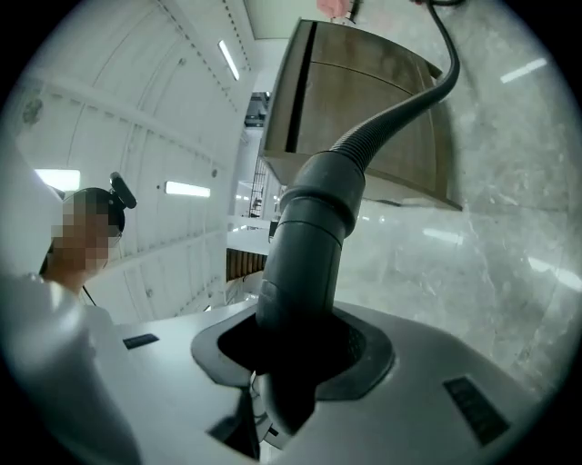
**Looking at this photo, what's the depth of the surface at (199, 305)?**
9.4 ft

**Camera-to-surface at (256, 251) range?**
13.9 ft

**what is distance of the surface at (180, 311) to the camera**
7.9 ft

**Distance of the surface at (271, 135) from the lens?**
1.0 ft

